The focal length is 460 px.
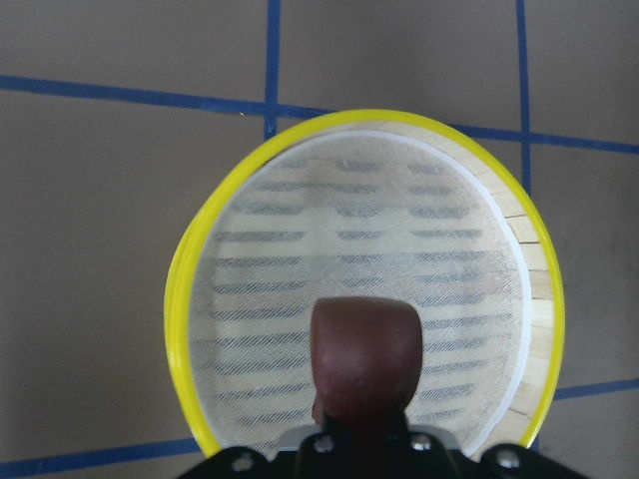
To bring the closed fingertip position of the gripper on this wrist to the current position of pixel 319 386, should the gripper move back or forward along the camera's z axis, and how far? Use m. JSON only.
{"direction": "back", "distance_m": 0.032}

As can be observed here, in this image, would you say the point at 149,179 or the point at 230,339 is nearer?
the point at 230,339

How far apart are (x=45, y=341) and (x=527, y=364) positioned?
30.4 centimetres

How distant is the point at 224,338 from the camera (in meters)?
0.25

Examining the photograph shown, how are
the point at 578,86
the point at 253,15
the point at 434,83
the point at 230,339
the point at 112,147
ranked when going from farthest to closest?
1. the point at 578,86
2. the point at 434,83
3. the point at 253,15
4. the point at 112,147
5. the point at 230,339

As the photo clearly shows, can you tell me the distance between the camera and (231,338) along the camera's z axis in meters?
0.25

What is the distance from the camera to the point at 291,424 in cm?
25.3

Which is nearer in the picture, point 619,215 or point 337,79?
point 337,79

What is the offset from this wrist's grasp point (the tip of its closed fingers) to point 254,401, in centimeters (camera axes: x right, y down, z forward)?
(-4.9, 2.9, 8.7)

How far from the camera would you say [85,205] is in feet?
1.00

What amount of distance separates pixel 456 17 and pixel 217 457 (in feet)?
1.37

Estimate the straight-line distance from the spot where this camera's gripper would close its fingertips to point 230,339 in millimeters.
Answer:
107

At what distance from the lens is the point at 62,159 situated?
0.987ft

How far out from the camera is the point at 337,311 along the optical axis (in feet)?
0.45

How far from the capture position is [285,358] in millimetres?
255

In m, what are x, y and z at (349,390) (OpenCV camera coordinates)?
(0.007, 0.041, 0.123)

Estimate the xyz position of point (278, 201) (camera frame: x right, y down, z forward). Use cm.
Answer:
(-2.6, -2.1, 25.7)

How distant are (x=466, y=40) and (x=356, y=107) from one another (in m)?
0.13

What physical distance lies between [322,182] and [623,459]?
0.43 m

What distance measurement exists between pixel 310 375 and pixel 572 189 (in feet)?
1.10

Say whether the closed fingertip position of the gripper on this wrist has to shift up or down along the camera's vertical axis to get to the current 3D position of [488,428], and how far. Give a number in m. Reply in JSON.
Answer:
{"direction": "down", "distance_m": 0.058}

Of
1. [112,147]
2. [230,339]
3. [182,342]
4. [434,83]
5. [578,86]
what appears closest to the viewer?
[182,342]

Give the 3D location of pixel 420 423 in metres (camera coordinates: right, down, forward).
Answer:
(0.059, 0.112, 0.279)

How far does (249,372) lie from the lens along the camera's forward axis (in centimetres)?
24.9

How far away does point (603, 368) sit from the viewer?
17.65 inches

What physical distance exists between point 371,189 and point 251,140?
115mm
